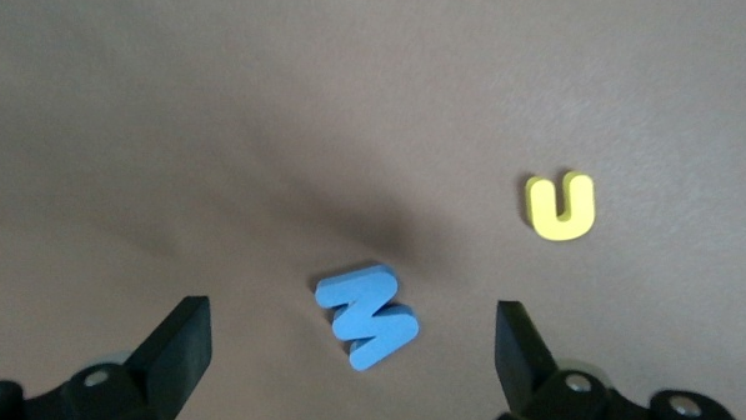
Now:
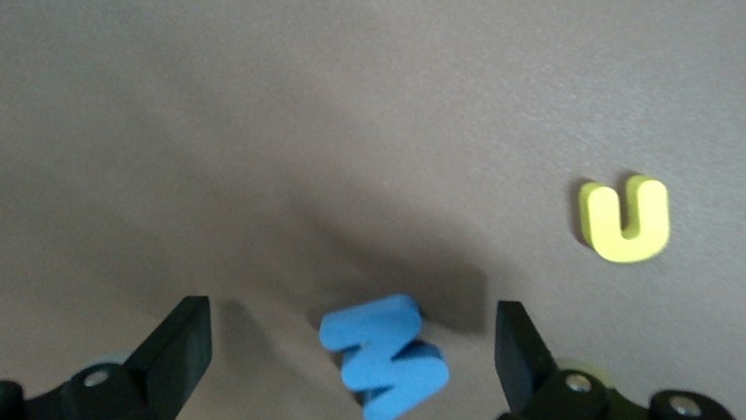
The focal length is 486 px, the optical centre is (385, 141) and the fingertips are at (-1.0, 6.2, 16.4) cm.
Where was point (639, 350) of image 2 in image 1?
[573, 312]
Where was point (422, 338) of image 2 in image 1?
[398, 299]
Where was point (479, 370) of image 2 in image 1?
[443, 326]
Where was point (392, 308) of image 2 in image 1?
[374, 275]
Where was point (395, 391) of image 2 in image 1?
[375, 341]
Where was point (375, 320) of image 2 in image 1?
[360, 285]
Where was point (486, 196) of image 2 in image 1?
[451, 186]
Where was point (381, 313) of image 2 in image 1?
[365, 279]
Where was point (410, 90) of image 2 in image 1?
[380, 90]
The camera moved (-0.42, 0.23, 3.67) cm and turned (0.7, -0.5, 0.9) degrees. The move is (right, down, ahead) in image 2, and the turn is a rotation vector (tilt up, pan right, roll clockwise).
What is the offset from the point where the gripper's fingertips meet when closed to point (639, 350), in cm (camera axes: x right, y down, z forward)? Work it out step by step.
In image 1: (573, 312)
Lens distortion: small
Without the rotation = (573, 312) rotated by (-0.7, 0.5, -0.9) degrees = (581, 316)
Disparity in x = 581 - 639 = -58 px
Pixels from centre = 581 - 385 = 196 px
Depth = (focal length × move right - pixels from centre × move ahead) / disparity = (486 × (-0.42) - 196 × 3.67) / (-58) = (-204.12 - 719.32) / (-58) = -923.44 / (-58) = 15.9 cm
Right of the camera = (x - centre x) × depth / focal length = (639 - 385) × 15.9 / 486 = 8.3 cm
Down from the camera = (y - centre y) × depth / focal length = (350 - 141) × 15.9 / 486 = 6.8 cm
Offset = (right, down, depth) - fingertips = (8.3, 6.8, 15.9) - (-1.0, 6.2, 16.4) = (9.3, 0.6, -0.5) cm
Between the fingers? no
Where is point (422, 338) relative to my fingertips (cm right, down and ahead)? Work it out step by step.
In image 1: (398, 299)
Lens distortion: small
Without the rotation = (398, 299) rotated by (-0.7, 0.5, -0.9) degrees = (405, 305)
Disparity in y = 305 - 338 = -33 px
Pixels from centre = 305 - 141 = 164 px
Depth = (focal length × move down - pixels from centre × move ahead) / disparity = (486 × 0.23 - 164 × 3.67) / (-33) = (111.78 - 601.88) / (-33) = -490.1 / (-33) = 14.9 cm
Right of the camera = (x - centre x) × depth / focal length = (422 - 385) × 14.9 / 486 = 1.1 cm
Down from the camera = (y - centre y) × depth / focal length = (338 - 141) × 14.9 / 486 = 6.0 cm
Offset = (right, down, depth) - fingertips = (1.1, 6.0, 14.9) - (-1.0, 6.2, 16.4) = (2.1, -0.2, -1.5) cm
Between the fingers? maybe
